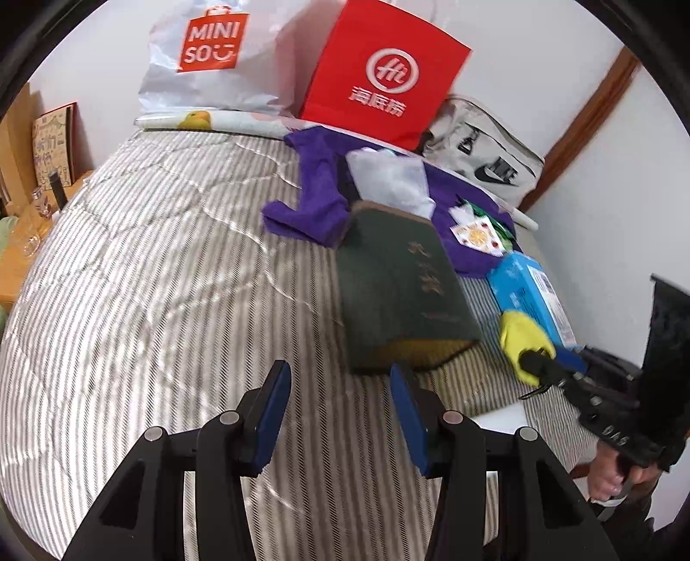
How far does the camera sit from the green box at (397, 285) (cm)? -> 15.6cm
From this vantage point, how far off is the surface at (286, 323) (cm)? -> 18.7cm
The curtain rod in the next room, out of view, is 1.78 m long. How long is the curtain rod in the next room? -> 1.78 m
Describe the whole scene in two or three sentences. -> A striped, padded surface holds a dark green box-like object, a purple cloth, a blue box and some playing cards, with a white MINISO bag, a red bag and a white item with a Nike logo at the back. Black gripper jaws with blue pads reach in from the bottom edge. On the right, a hand is near another black gripper device, which has a yellow object at its tip.
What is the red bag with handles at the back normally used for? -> Carrying items
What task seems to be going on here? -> Picking up or moving objects with grippers
